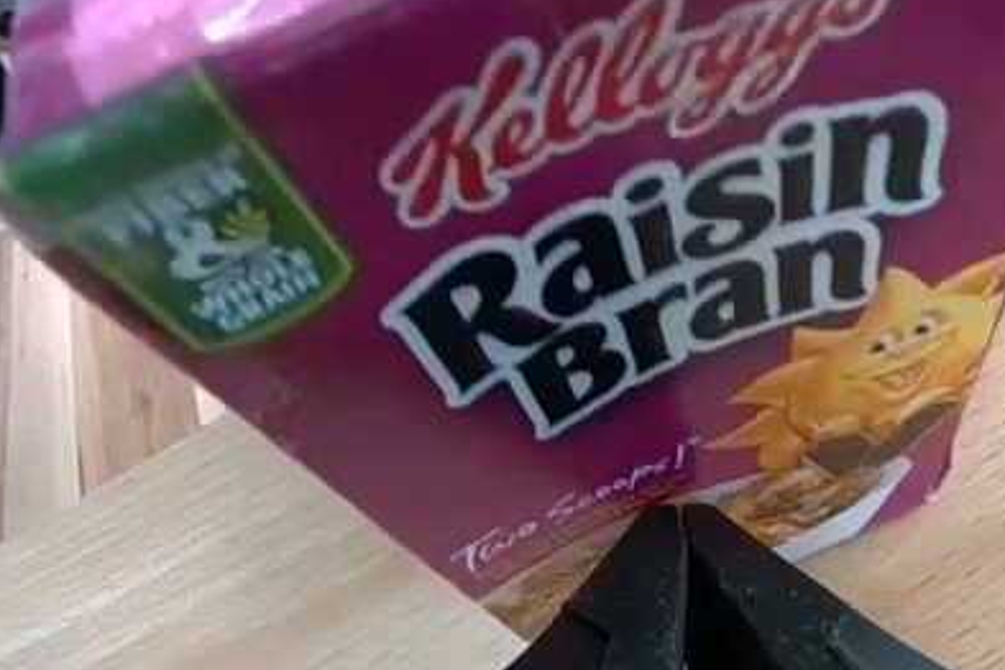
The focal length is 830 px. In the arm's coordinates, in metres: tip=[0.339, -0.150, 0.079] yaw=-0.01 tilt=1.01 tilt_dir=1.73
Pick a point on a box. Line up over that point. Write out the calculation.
Box: at (594, 239)
Spot straight below the gripper: (689, 536)
Gap right in the picture ≈ 0.002 m
Gap up in the picture ≈ 0.001 m
Picture right, in the arm's axes = (cos(yaw), sin(yaw)) = (cos(-0.01), sin(-0.01)) = (1.000, -0.010)
Picture up, in the arm's axes = (-sin(yaw), cos(yaw)) = (0.010, 1.000)
Move = gap right × picture right + gap up × picture up = 0.002 × (1.000, -0.010) + 0.001 × (0.010, 1.000) = (0.002, 0.001) m
New position = tip + move = (0.339, -0.150) + (0.002, 0.001) = (0.341, -0.149) m
Length of the move = √(0.002² + 0.001²) = 0.002 m
Lined up to begin with (within 0.02 m)? 0.002 < 0.02, so yes
